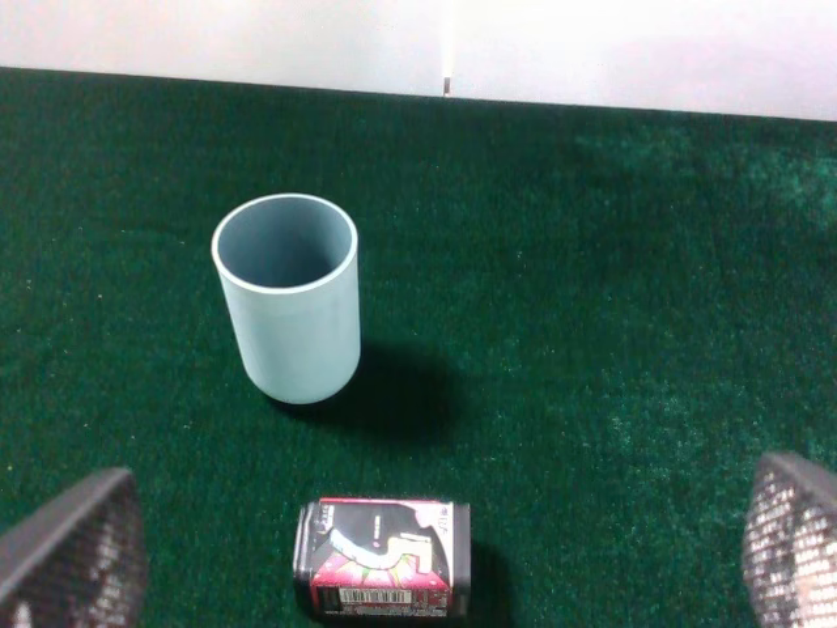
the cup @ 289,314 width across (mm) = 67
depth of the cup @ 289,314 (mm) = 380
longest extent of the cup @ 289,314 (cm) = 11.4
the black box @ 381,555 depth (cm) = 34.9
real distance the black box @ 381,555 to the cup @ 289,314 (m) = 0.120
